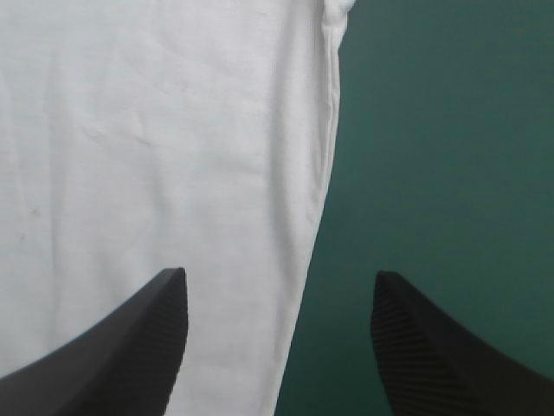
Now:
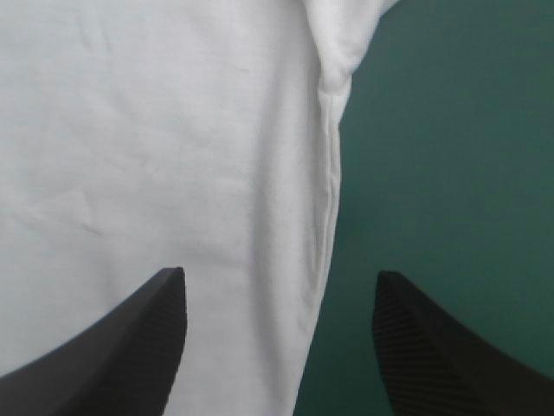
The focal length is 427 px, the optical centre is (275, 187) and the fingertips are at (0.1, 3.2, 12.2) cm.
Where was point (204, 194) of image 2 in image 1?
[232, 113]
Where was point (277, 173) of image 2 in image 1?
[290, 93]
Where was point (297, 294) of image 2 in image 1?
[306, 192]
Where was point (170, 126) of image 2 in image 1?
[205, 58]
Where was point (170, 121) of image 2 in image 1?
[205, 55]
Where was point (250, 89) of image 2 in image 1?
[268, 29]
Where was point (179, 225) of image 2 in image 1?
[211, 139]
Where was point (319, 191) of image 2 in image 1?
[323, 108]
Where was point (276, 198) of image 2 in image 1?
[289, 113]
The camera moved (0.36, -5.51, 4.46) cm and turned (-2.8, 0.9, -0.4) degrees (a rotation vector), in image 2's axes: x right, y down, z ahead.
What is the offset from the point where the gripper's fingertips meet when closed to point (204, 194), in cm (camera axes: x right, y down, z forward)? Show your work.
In image 1: (232, 113)
Lens distortion: small
With the camera's turn undone = (232, 113) rotated by (2.8, -0.9, 0.4) degrees = (225, 91)
Disparity in y = 91 - 194 = -103 px
Pixels from centre = 91 - 187 = -96 px
Depth = (focal length * move down - pixels from centre * move ahead) / disparity = (427 * (-5.51) - (-96) * 4.46) / (-103) = (-2352.77 - (-428.16)) / (-103) = -1924.61 / (-103) = 18.7 cm
Right of the camera = (x - centre x) * depth / focal length = (204 - 275) * 18.7 / 427 = -3.1 cm
Down from the camera = (y - centre y) * depth / focal length = (194 - 187) * 18.7 / 427 = 0.3 cm
Offset = (right, down, depth) - fingertips = (-3.1, 0.3, 18.7) - (0.1, 3.2, 12.2) = (-3.2, -2.9, 6.5) cm
If I closed now, would that point be between the fingertips? no
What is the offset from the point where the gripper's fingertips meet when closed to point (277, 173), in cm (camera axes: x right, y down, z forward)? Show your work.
In image 1: (290, 93)
Lens distortion: small
With the camera's turn undone = (290, 93) rotated by (2.8, -0.9, 0.4) degrees = (284, 71)
Disparity in y = 71 - 173 = -102 px
Pixels from centre = 71 - 187 = -116 px
Depth = (focal length * move down - pixels from centre * move ahead) / disparity = (427 * (-5.51) - (-116) * 4.46) / (-102) = (-2352.77 - (-517.36)) / (-102) = -1835.41 / (-102) = 18.0 cm
Right of the camera = (x - centre x) * depth / focal length = (277 - 275) * 18.0 / 427 = 0.1 cm
Down from the camera = (y - centre y) * depth / focal length = (173 - 187) * 18.0 / 427 = -0.6 cm
Offset = (right, down, depth) - fingertips = (0.1, -0.6, 18.0) - (0.1, 3.2, 12.2) = (0.0, -3.8, 5.8) cm
If I closed now, would that point be between the fingertips? no
